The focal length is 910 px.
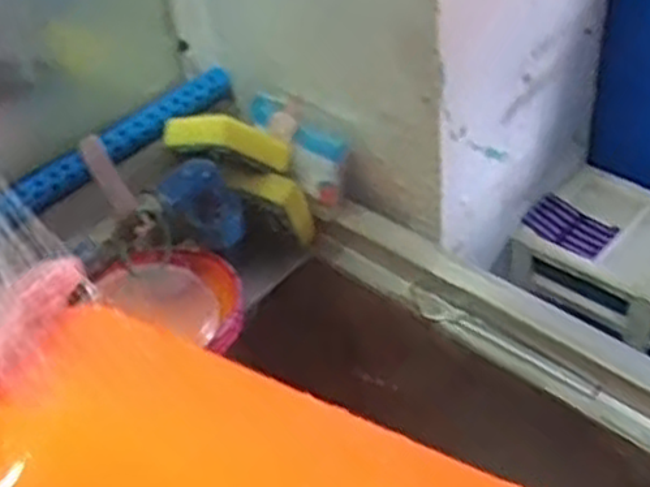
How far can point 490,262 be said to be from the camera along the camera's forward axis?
0.829m

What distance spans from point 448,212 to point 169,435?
0.453m

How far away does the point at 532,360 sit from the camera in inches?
25.86

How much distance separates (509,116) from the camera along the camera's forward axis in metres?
0.755

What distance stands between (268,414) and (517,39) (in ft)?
1.503

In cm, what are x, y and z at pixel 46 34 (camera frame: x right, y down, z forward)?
(-21.4, -16.1, 70.7)

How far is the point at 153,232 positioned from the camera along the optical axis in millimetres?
678

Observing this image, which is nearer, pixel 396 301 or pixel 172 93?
pixel 396 301

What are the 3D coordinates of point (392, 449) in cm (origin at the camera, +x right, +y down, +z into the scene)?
(3.0, 9.1, 40.1)

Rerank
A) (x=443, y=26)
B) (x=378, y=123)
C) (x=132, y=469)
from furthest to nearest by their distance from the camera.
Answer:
1. (x=378, y=123)
2. (x=443, y=26)
3. (x=132, y=469)

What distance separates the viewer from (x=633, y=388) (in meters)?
0.615

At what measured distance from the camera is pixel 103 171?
23.84 inches

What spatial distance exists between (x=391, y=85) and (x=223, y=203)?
16.3cm

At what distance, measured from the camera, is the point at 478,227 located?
79.5cm

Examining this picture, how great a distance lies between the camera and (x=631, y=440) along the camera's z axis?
0.608 m

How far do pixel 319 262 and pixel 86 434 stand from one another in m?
0.459

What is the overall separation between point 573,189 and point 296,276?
0.305 meters

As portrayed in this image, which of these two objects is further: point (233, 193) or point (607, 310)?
point (607, 310)

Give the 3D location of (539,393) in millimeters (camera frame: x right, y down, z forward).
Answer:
(156, 109, 656)

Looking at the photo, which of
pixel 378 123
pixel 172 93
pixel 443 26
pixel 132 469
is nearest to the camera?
pixel 132 469

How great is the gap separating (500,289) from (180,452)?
15.78 inches

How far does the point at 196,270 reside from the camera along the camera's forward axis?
2.487ft

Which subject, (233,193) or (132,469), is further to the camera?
(233,193)
